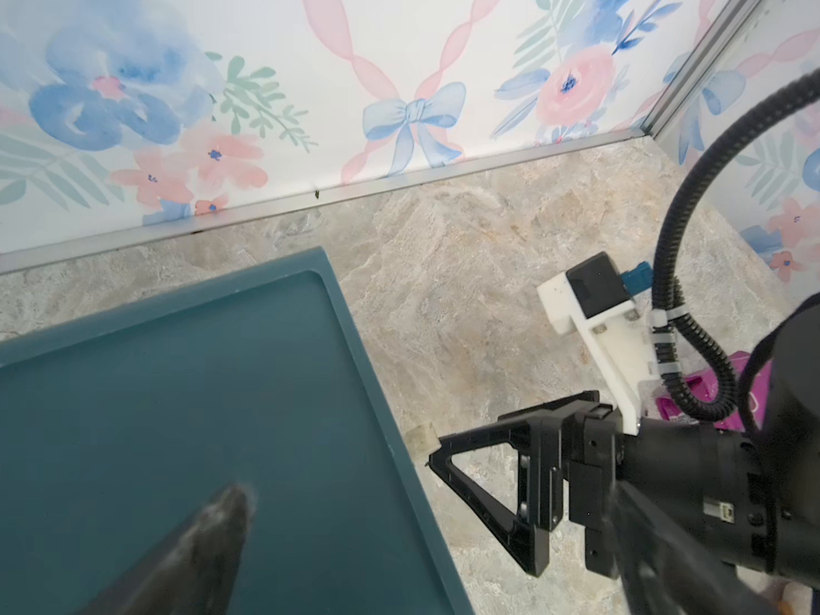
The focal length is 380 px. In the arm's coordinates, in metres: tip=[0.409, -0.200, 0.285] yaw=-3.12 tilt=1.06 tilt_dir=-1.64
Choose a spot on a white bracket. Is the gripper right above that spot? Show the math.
White bracket: at (614, 333)
Spot straight below the gripper: (409, 512)
Offset right in the image: about 0.113 m
Offset up in the image: about 0.083 m
Image right, in the arm's axes = (cos(yaw), sin(yaw)) = (cos(-3.12), sin(-3.12)) = (-1.000, -0.022)
Image up, in the arm's axes = (-sin(yaw), cos(yaw)) = (0.022, -1.000)
Move = offset right * image right + offset up * image up = 0.113 * (-1.000, -0.022) + 0.083 * (0.022, -1.000) = (-0.111, -0.085) m
Goal = tip + move = (0.409, -0.200) + (-0.111, -0.085) = (0.298, -0.285) m
Distance to move = sqrt((-0.111)^2 + (-0.085)^2) = 0.140 m
Lined up (within 0.02 m)? 0.140 >= 0.02, so no
